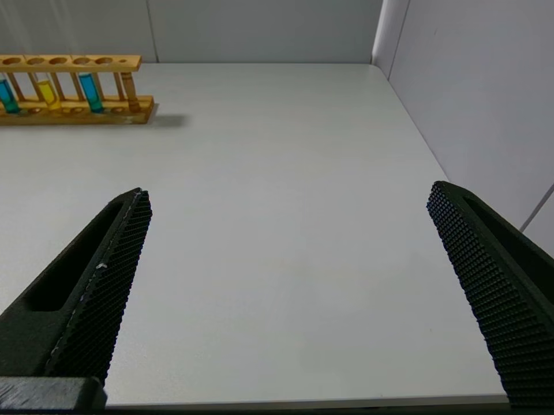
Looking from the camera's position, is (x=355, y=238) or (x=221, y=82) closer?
(x=355, y=238)

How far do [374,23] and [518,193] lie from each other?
50.8cm

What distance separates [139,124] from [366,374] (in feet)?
1.516

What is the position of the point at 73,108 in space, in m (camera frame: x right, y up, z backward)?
(-0.304, 0.148, -0.546)

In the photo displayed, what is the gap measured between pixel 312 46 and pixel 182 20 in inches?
10.23

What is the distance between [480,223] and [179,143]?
1.532 ft

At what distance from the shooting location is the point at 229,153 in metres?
0.509

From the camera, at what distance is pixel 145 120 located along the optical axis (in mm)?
558

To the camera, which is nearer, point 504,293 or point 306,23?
point 504,293

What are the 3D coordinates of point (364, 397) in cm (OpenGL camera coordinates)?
(6.0, -13.1, -25.8)

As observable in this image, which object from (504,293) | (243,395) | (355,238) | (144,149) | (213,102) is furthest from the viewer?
(213,102)

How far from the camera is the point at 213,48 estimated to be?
2.442 ft

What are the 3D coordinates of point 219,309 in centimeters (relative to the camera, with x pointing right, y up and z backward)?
(-4.7, -8.2, -29.8)

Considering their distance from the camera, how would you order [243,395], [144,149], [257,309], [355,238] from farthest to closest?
[144,149] → [355,238] → [257,309] → [243,395]

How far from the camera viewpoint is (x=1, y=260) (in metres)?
0.303

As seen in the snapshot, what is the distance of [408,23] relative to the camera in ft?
2.124

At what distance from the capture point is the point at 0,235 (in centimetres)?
33.0

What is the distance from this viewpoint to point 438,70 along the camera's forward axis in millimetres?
552

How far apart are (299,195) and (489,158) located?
219 millimetres

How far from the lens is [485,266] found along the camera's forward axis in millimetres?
96

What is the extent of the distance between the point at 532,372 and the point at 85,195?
0.420 metres

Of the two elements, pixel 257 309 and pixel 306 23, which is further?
pixel 306 23

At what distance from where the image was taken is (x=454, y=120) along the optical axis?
508mm
